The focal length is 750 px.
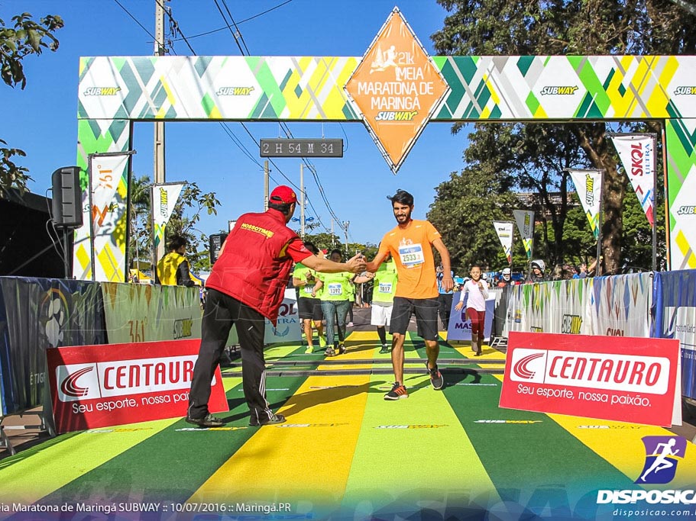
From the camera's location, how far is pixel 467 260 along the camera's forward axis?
52.9 meters

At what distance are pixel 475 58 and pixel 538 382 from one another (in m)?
7.34

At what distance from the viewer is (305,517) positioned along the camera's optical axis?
12.5 feet

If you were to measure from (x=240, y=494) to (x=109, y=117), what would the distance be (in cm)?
978

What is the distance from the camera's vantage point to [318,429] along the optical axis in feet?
20.1

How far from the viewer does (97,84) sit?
12575 millimetres

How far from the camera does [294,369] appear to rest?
10763 mm

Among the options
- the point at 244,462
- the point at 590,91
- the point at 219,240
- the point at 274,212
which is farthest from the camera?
the point at 219,240

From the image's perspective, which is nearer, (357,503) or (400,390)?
(357,503)

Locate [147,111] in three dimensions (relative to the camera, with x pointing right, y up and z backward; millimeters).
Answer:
(-3369, 2507, -12601)

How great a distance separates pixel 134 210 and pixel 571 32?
1984 centimetres

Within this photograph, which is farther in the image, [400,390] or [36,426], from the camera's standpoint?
[400,390]

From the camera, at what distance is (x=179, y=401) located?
6.96 metres

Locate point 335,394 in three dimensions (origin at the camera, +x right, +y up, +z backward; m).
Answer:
(-0.14, -1.46, -8.10)

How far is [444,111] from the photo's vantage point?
1250cm

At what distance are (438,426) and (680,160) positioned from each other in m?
8.73

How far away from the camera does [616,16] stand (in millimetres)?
20857

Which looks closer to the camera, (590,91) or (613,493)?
(613,493)

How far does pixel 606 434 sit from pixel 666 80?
8706 millimetres

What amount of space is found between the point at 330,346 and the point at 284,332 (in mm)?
4190

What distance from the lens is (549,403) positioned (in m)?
6.80

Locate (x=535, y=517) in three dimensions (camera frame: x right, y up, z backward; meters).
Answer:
(0.95, -1.31, -3.79)

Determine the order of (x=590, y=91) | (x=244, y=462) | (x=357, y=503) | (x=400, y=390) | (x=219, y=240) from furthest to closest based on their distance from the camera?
(x=219, y=240)
(x=590, y=91)
(x=400, y=390)
(x=244, y=462)
(x=357, y=503)
